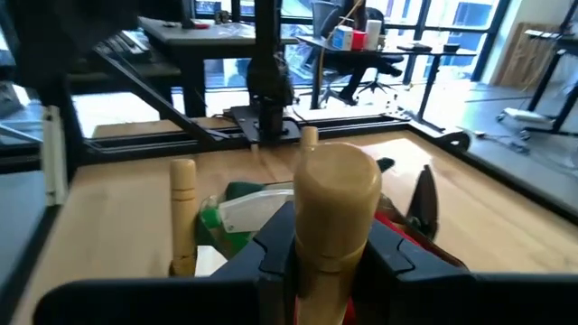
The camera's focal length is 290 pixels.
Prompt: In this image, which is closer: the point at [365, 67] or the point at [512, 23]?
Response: point at [365, 67]

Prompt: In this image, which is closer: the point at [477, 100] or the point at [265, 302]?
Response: point at [265, 302]

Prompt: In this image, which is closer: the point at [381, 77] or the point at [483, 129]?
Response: point at [483, 129]

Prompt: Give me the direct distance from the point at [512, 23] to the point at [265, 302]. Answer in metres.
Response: 6.07

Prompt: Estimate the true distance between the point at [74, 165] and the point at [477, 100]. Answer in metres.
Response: 5.05

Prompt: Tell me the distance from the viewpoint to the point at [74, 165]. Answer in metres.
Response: 0.49

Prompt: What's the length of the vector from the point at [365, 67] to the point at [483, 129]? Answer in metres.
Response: 1.64

